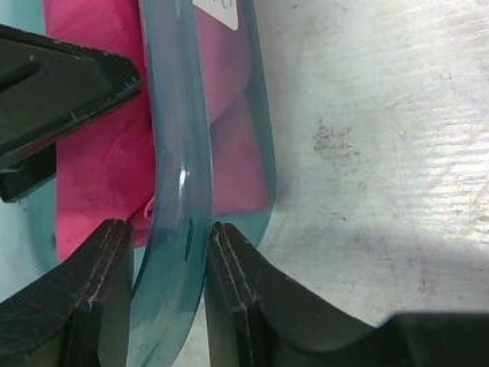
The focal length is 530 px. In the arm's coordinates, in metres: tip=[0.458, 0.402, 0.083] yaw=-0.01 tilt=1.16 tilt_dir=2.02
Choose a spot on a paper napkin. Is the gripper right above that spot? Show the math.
Paper napkin: at (104, 164)
Spot straight below the gripper: (302, 223)
Gap right in the image ~ -0.071 m
Gap up in the image ~ 0.024 m
Image right, in the arm's axes = (cos(yaw), sin(yaw)) = (cos(-0.01), sin(-0.01)) = (1.000, -0.010)
Image up, in the arm's axes = (-sin(yaw), cos(yaw)) = (0.010, 1.000)
Move = gap right * image right + gap up * image up = -0.071 * (1.000, -0.010) + 0.024 * (0.010, 1.000) = (-0.071, 0.025) m
New position = tip + move = (0.458, 0.402) + (-0.071, 0.025) = (0.387, 0.427) m
Distance to move = sqrt((-0.071)**2 + 0.025**2) = 0.075 m
Lined up (within 0.02 m)? 0.075 >= 0.02, so no
